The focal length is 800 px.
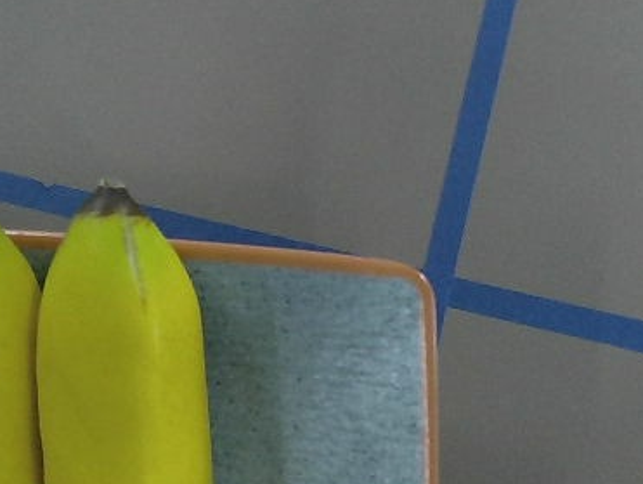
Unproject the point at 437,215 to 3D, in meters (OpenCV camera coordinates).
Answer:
(0.038, -0.008, 0.266)

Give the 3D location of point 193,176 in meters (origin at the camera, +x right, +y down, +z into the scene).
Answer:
(-0.043, -0.022, 0.270)

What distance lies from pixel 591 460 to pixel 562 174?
0.304 feet

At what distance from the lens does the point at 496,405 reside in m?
0.255

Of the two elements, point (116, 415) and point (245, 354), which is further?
point (245, 354)

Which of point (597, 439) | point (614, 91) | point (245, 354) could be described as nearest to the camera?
point (245, 354)

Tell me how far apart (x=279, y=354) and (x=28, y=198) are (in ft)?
0.388

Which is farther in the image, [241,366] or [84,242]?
[241,366]

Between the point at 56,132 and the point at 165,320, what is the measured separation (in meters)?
0.120

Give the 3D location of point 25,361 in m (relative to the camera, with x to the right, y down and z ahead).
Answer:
(-0.069, 0.028, 0.185)

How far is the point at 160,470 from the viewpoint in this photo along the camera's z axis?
0.591 ft

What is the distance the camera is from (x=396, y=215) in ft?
0.874

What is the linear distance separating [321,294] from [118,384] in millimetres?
54

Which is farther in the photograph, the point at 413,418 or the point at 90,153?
the point at 90,153

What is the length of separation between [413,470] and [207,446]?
0.166 ft

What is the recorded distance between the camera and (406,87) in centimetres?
27.4

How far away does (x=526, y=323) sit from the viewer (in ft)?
0.851

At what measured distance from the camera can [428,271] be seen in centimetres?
26.3

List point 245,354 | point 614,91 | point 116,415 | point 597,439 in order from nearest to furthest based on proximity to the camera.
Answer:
point 116,415, point 245,354, point 597,439, point 614,91

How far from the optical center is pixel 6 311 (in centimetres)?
18.2

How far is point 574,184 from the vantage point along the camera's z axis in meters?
0.267

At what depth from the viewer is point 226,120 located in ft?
0.896

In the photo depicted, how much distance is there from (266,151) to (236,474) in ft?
0.367
